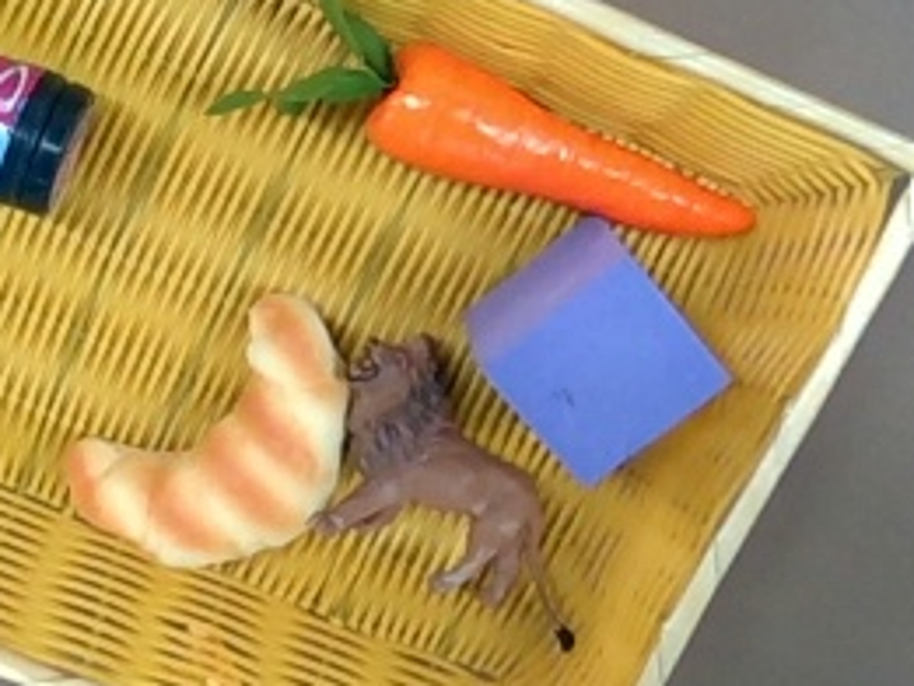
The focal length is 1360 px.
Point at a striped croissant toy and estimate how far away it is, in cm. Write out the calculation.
Location: (236, 495)
Edge pixels: (124, 537), (340, 370)
Size in the image = √((340 - 124)² + (537 - 370)²) = 273 px
True size ≈ 10.2 cm
Depth = focal length × true size / size in the image = 1360 × 10.2 / 273 = 50.8 cm
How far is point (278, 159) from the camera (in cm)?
48.9
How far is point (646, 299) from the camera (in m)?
0.440
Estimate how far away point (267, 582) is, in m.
0.530
